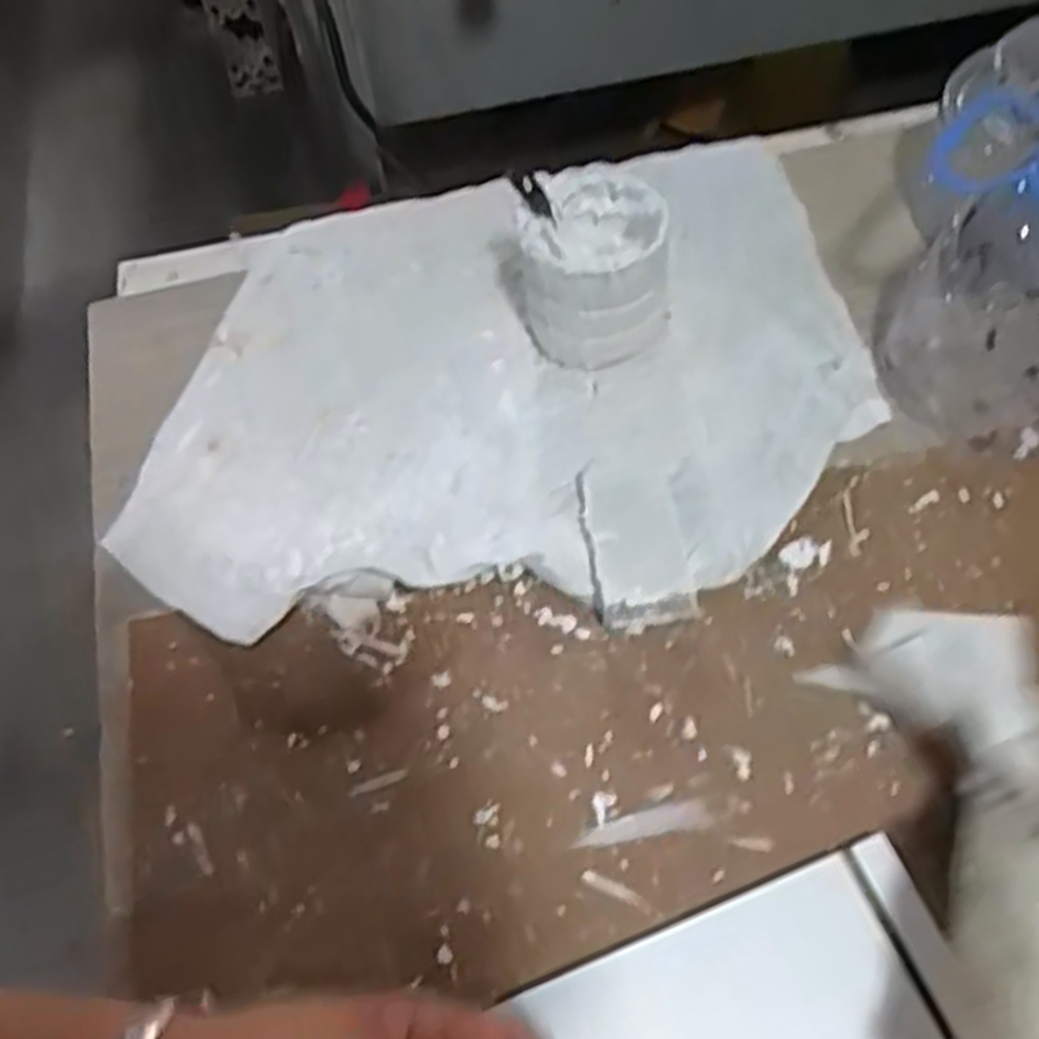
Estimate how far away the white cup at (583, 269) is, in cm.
44.8
